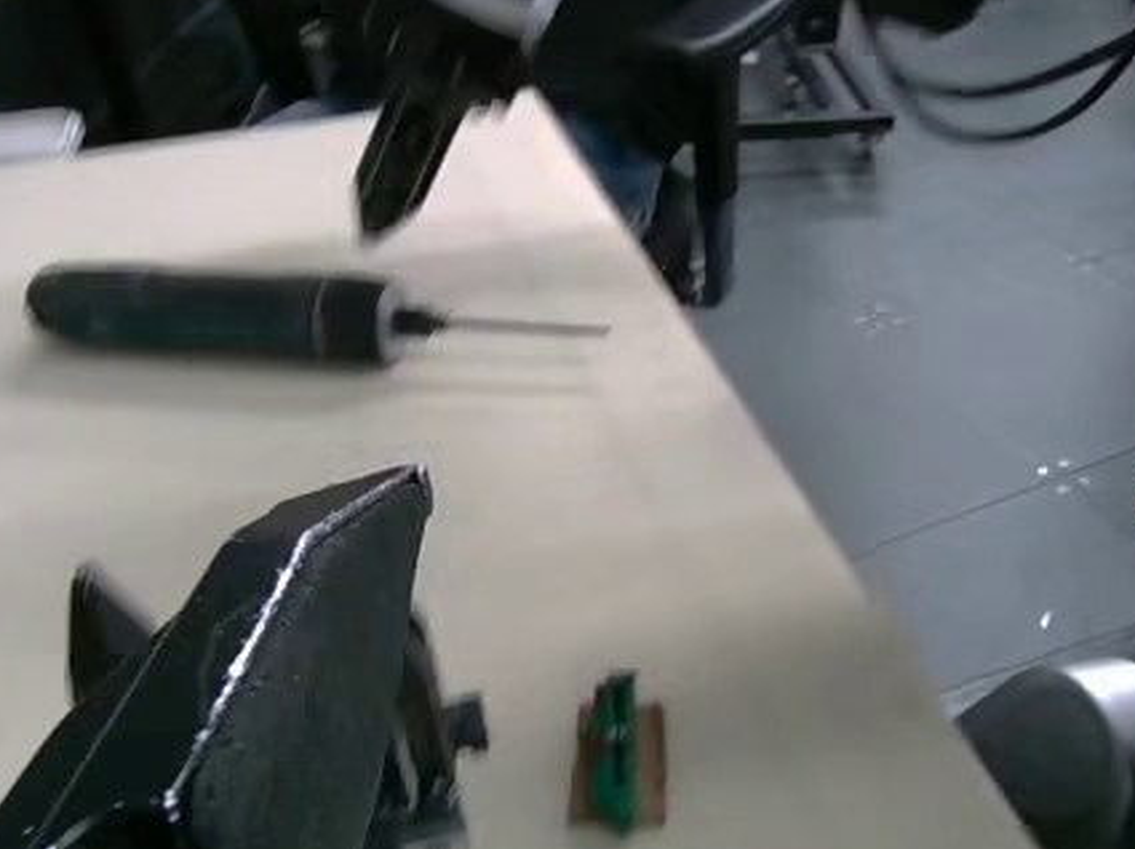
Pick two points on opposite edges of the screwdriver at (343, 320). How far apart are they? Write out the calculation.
True span ≈ 26.6 cm
Opposite edges: (27, 309), (606, 330)
Span in the image = √((606 − 27)² + (330 − 309)²) = 579 px
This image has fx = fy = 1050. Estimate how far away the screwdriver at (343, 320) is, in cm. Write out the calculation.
Depth = focal length × true span / span in the image = 1050 × 26.6 / 579 = 48.2 cm
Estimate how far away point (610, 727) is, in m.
0.31
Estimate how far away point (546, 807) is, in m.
0.30
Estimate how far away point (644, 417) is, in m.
0.44
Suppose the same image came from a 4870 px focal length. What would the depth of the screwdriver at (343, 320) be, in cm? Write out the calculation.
Depth = focal length × true span / span in the image = 4870 × 26.6 / 579 = 223.7 cm
